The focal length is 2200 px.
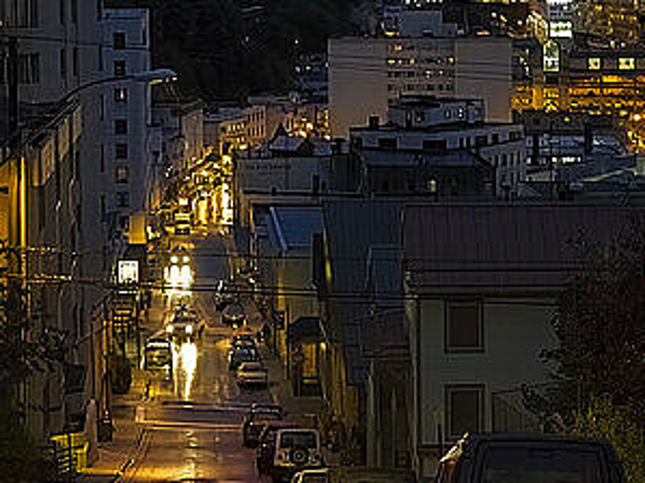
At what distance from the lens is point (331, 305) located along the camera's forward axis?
75596 mm

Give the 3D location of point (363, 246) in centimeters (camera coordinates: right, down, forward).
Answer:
(137, 18, 7356)

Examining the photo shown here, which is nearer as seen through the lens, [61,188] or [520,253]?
[520,253]

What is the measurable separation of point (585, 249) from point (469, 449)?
24.8 metres

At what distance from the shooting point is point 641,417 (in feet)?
118

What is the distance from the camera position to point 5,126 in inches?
2210

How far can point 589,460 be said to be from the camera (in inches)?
736

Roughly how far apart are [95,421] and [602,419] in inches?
1849

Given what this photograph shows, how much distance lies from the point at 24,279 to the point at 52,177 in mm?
12656

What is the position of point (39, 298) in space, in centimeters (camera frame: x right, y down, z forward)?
(-810, 164, 6353)

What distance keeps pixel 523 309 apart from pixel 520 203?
3182 millimetres

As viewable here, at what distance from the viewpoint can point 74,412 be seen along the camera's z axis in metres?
73.3

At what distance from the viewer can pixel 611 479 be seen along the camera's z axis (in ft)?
60.9

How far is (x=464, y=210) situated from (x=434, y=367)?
165 inches

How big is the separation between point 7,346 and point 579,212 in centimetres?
1604

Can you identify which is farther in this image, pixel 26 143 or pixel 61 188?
pixel 61 188

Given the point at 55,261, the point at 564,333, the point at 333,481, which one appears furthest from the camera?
the point at 55,261

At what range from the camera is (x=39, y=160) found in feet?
199

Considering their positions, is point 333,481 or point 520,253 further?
point 520,253

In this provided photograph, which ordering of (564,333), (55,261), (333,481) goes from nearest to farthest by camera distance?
(333,481) < (564,333) < (55,261)

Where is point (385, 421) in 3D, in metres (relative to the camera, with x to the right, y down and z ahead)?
(1.84, 5.28, 64.66)

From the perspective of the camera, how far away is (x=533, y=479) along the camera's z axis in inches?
744

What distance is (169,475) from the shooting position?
69765 mm
